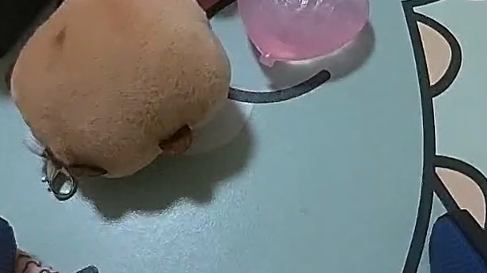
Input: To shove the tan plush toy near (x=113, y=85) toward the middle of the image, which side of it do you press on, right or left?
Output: left
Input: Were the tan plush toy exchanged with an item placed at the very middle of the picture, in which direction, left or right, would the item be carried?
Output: left
